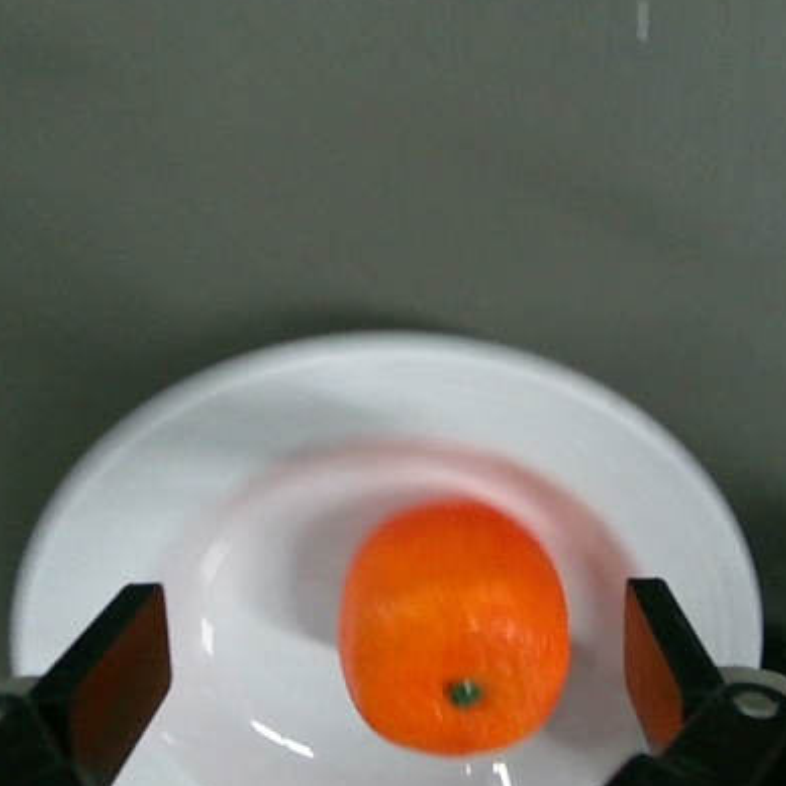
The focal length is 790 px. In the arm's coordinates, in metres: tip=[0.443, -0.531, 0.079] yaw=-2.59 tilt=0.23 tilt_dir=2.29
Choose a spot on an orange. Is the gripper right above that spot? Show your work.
Orange: pixel (455, 627)
Going straight down, the gripper lands at: (403, 474)
Offset right in the picture ≈ 0.013 m
Offset up in the picture ≈ -0.023 m
Picture right, in the arm's axes = (cos(yaw), sin(yaw)) = (cos(-2.59), sin(-2.59)) = (-0.852, -0.524)
Picture up, in the arm's axes = (-sin(yaw), cos(yaw)) = (0.524, -0.852)
Move = offset right * picture right + offset up * picture up = 0.013 * (-0.852, -0.524) + (-0.023) * (0.524, -0.852) = (-0.023, 0.013) m
Goal = tip + move = (0.443, -0.531) + (-0.023, 0.013) = (0.420, -0.518) m
Length of the move = sqrt((-0.023)^2 + 0.013^2) = 0.026 m
Lined up (within 0.02 m)? 0.026 >= 0.02, so no
